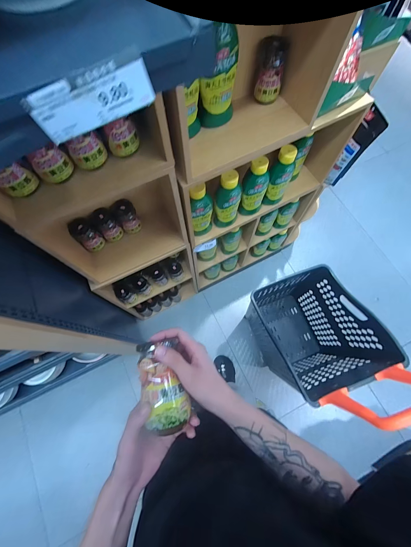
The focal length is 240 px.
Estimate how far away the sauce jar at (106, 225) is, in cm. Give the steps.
Edge pixels: (96, 209), (118, 240)
Physical span ≈ 13.1 cm
Apparent span = √((118 − 96)² + (240 − 209)²) = 38 px
Distance from the camera = focal length × physical span / apparent span = 240 × 13.1 / 38 = 82.7 cm
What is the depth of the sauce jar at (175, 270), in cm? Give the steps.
Edge pixels: (175, 260), (175, 281)
Physical span ≈ 10.1 cm
Apparent span = 281 − 260 = 21 px
Distance from the camera = focal length × physical span / apparent span = 240 × 10.1 / 21 = 115.4 cm
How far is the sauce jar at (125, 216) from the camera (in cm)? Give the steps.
Edge pixels: (116, 200), (137, 232)
Physical span ≈ 13.0 cm
Apparent span = √((137 − 116)² + (232 − 200)²) = 38 px
Distance from the camera = focal length × physical span / apparent span = 240 × 13.0 / 38 = 82.1 cm
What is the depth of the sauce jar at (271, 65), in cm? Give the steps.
Edge pixels: (275, 35), (262, 104)
Physical span ≈ 18.3 cm
Apparent span = √((275 − 262)² + (104 − 35)²) = 70 px
Distance from the camera = focal length × physical span / apparent span = 240 × 18.3 / 70 = 62.7 cm
